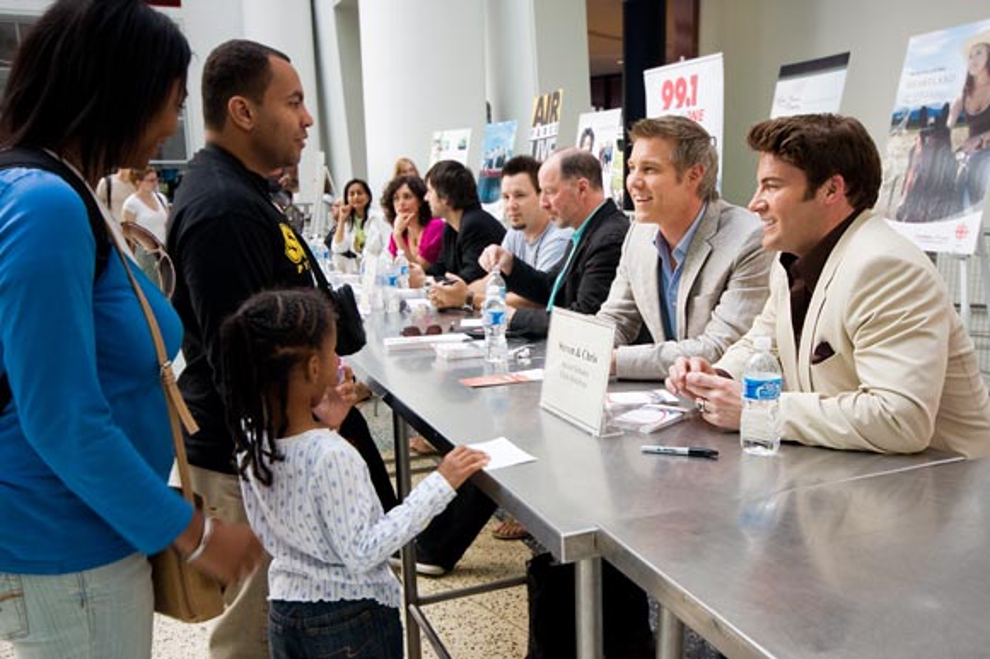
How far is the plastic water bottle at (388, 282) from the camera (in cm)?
333.0
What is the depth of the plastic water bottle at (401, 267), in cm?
371.9
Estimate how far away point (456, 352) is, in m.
2.26
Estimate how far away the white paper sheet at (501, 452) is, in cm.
140.6
